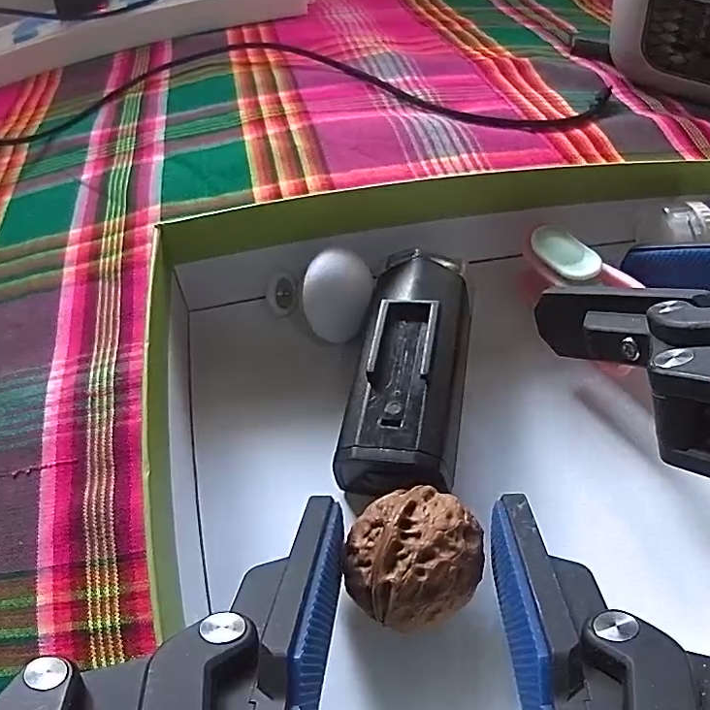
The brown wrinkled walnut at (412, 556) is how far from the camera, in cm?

10.6 cm from the camera.

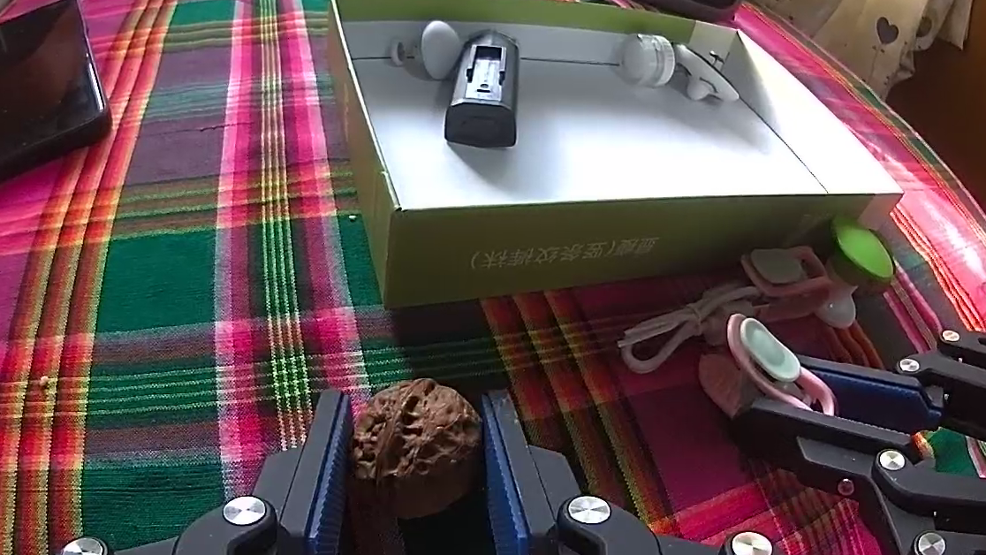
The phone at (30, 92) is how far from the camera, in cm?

19.2 cm from the camera.

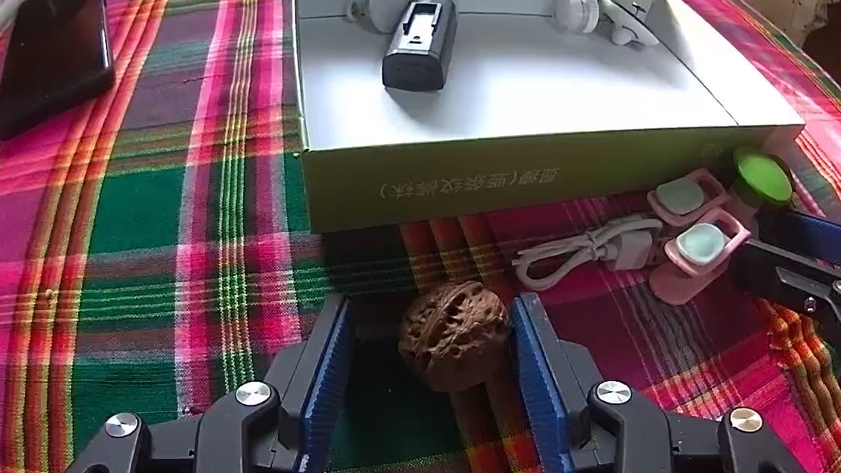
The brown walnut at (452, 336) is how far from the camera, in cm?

10.6 cm from the camera.

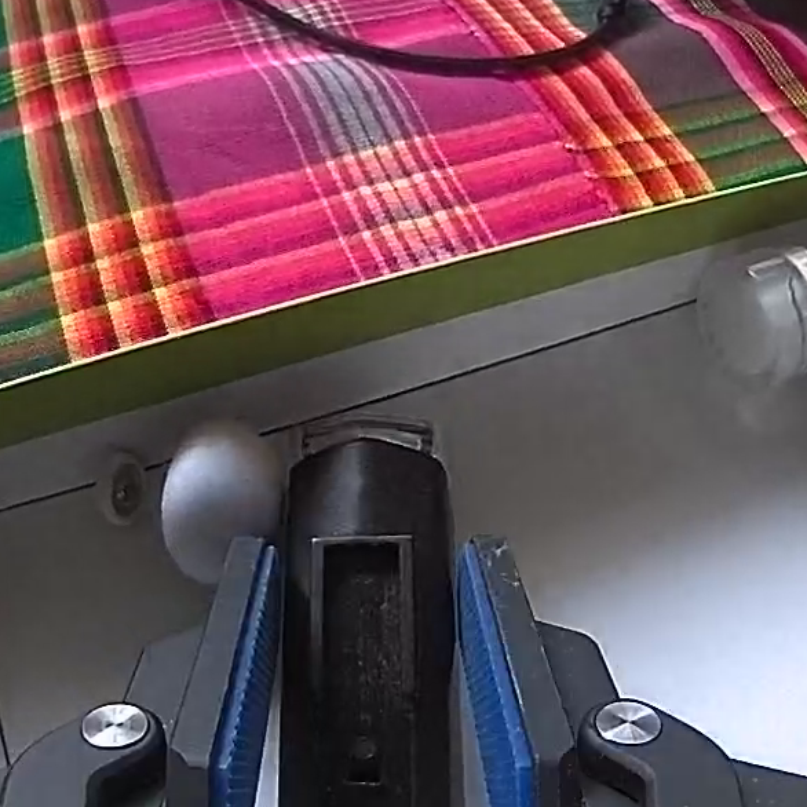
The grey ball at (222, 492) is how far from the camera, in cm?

12.1 cm from the camera.

